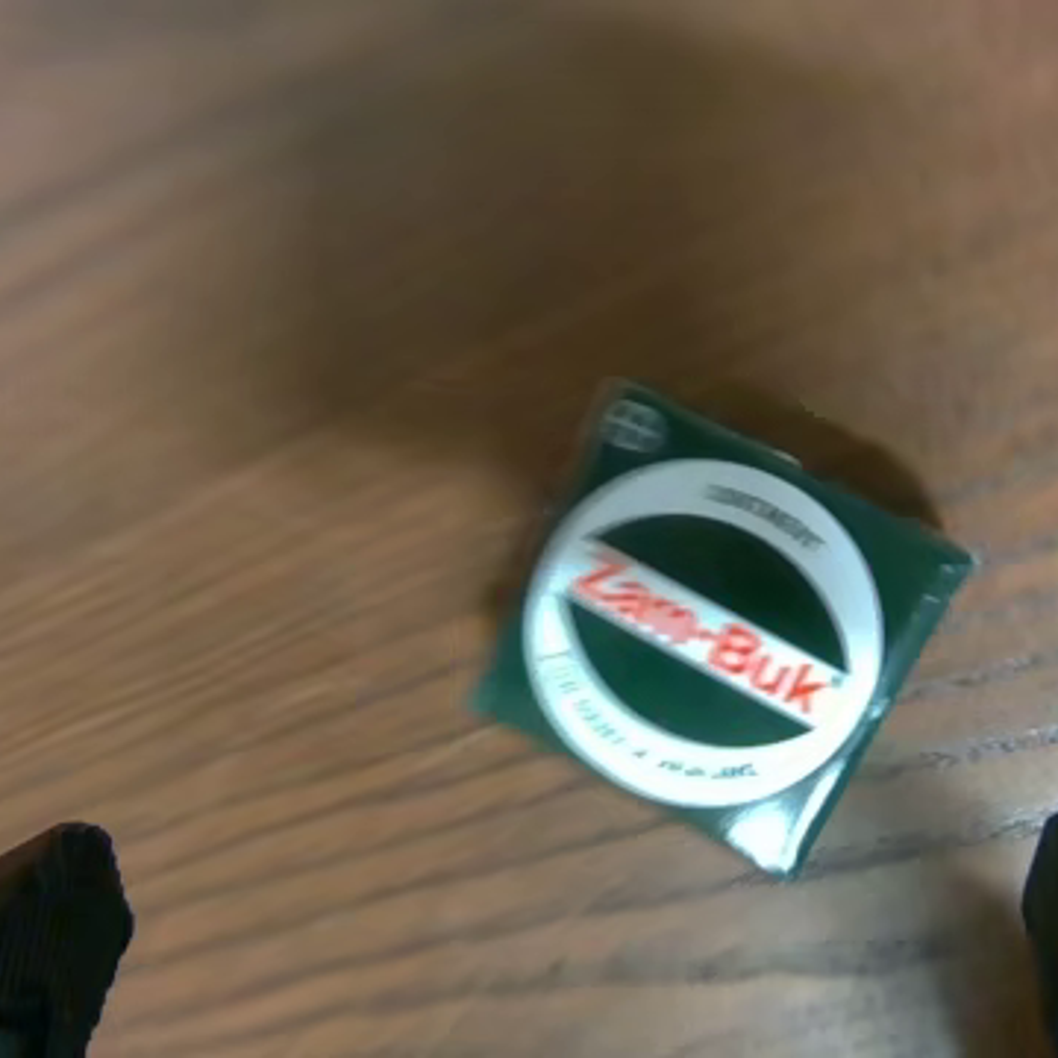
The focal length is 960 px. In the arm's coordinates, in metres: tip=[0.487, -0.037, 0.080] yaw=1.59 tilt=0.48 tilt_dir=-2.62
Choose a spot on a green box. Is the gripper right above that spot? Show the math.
Green box: at (715, 630)
Going straight down, the gripper lands at: (636, 727)
Error right in the image ~ 0.012 m
Error up in the image ~ 0.016 m
Image right, in the arm's axes = (cos(yaw), sin(yaw)) = (cos(1.59), sin(1.59)) = (-0.019, 1.000)
Image up, in the arm's axes = (-sin(yaw), cos(yaw)) = (-1.000, -0.019)
Move = error right * image right + error up * image up = 0.012 * (-0.019, 1.000) + 0.016 * (-1.000, -0.019) = (-0.016, 0.012) m
Target = tip + move = (0.487, -0.037) + (-0.016, 0.012) = (0.471, -0.025) m
Distance to move = sqrt((-0.016)**2 + 0.012**2) = 0.02000 m
Lined up (within 0.02 m)? 0.02000 >= 0.02, so no
